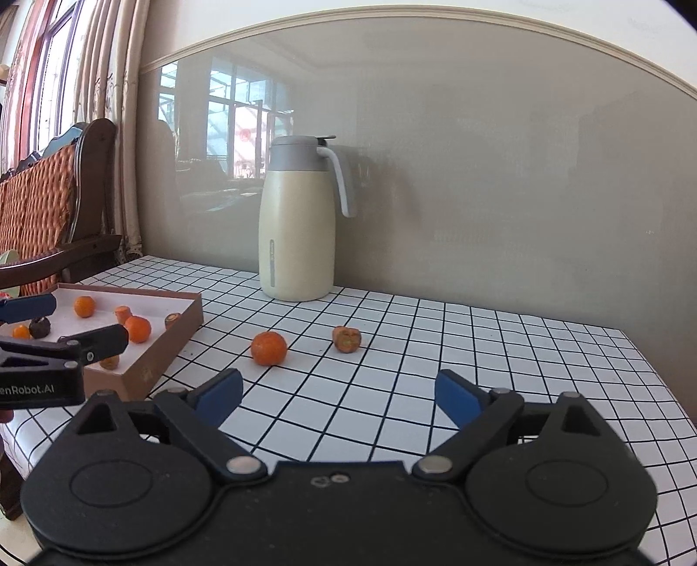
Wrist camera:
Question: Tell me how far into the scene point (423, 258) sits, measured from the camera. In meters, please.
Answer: 0.583 m.

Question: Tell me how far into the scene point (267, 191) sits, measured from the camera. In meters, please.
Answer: 0.500 m.

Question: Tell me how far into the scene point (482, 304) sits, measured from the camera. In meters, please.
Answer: 0.572 m.

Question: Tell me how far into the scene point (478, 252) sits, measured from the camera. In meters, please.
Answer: 0.546 m.

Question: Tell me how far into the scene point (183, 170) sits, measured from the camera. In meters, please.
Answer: 0.693 m.

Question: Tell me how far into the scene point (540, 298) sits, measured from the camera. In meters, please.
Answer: 0.530 m.

